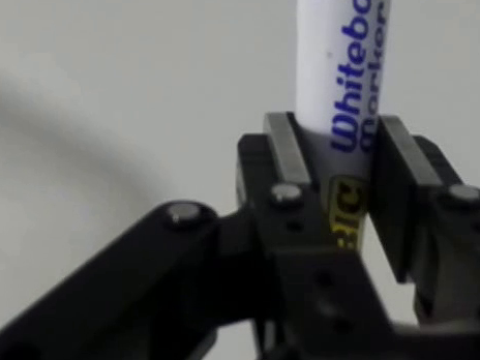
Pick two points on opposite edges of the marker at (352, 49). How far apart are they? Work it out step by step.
Real size ~ 1.7 cm
Edges: (297, 46), (384, 52)
Apparent size = sqrt((384 - 297)**2 + (52 - 46)**2) = 87 px
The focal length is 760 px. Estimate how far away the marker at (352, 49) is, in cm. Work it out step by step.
Depth = focal length * real size / apparent size = 760 * 1.7 / 87 = 14.9 cm
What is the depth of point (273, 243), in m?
0.115
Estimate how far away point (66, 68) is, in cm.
26.5
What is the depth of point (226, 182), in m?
0.276
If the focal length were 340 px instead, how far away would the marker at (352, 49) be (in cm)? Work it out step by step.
Depth = focal length * real size / apparent size = 340 * 1.7 / 87 = 6.6 cm
